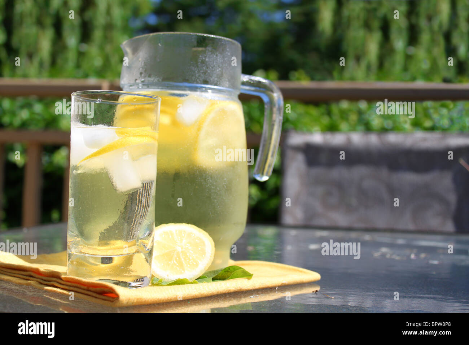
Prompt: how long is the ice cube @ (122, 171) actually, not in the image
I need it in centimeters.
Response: 3.6 cm

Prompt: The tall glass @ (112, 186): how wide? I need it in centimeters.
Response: 6.7 cm

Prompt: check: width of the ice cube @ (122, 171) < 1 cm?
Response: no

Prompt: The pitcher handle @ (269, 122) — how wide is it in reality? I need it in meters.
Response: 0.018 m

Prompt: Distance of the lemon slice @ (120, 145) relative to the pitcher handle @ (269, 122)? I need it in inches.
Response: 8.2 in

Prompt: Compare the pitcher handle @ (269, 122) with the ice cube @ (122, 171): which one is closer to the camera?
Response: the ice cube

